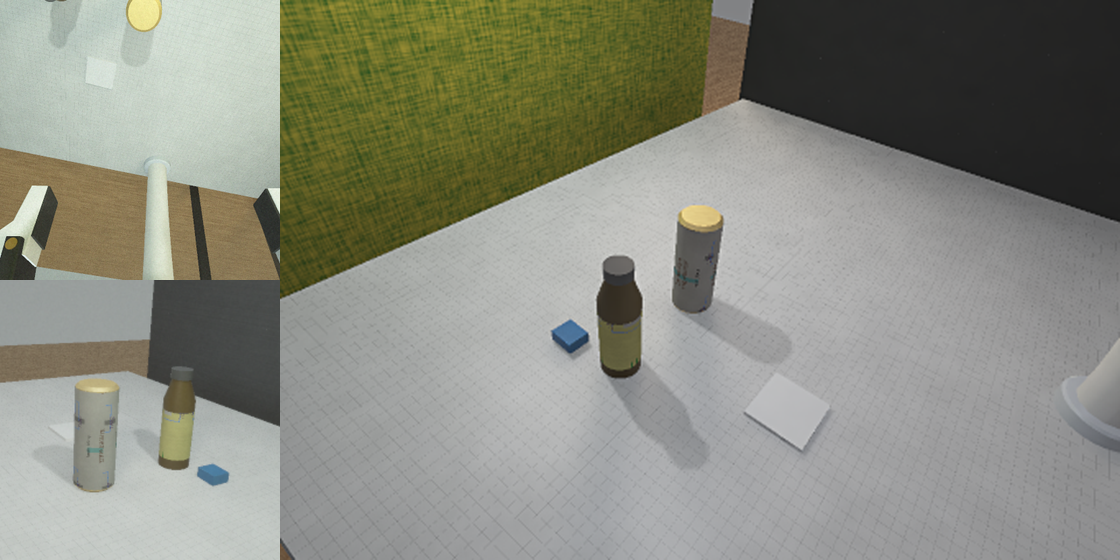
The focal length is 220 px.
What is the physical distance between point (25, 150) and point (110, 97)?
1.276 ft

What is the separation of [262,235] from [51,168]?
7.569 feet

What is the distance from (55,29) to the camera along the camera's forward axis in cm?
47.3

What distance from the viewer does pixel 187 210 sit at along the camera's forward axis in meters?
2.140

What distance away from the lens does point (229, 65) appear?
0.504m

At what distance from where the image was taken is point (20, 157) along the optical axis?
1762mm

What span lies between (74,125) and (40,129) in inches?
4.45

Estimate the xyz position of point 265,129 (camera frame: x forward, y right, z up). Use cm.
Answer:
(62.0, 34.9, 2.7)

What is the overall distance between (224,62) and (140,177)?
1.432 metres

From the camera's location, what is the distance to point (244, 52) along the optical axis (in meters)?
0.482

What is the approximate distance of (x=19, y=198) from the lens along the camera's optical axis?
2.217 m

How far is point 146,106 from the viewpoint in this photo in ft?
1.940

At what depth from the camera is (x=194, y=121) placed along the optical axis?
0.616 metres

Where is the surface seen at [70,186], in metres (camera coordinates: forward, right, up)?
(2.000, -0.644, -0.433)

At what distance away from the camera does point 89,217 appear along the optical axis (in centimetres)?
239.3

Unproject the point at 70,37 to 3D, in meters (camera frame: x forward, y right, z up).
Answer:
(0.482, -0.152, 0.224)
